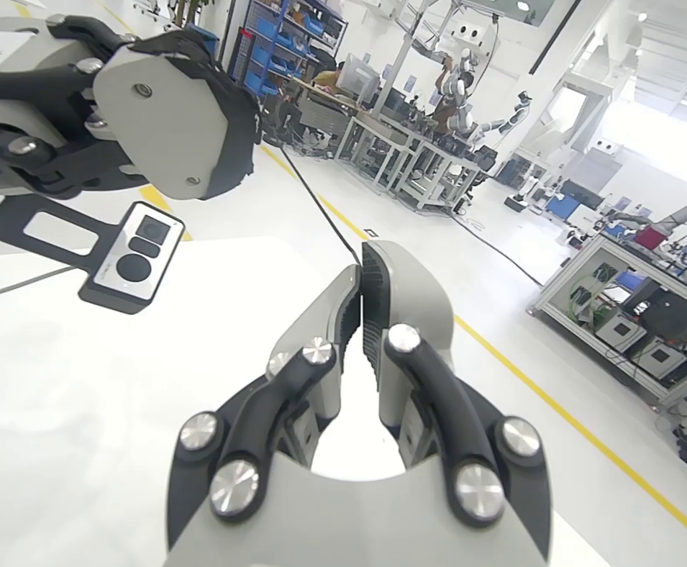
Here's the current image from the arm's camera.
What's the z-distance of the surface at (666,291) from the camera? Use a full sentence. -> Judging by eye, the surface at (666,291) is 2.62 m from the camera.
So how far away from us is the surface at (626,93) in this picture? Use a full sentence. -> The surface at (626,93) appears at a camera distance of 4.95 m.
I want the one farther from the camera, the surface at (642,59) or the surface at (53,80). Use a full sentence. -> Of the surface at (642,59) and the surface at (53,80), the one farther from the camera is the surface at (642,59).
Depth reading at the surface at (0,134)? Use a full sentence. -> The depth of the surface at (0,134) is 0.11 m.
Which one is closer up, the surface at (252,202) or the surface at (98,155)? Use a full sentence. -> For the surface at (252,202) versus the surface at (98,155), closer to the camera is the surface at (98,155).
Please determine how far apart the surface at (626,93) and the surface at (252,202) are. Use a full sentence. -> The distance separating the surface at (626,93) and the surface at (252,202) is roughly 6.54 m.
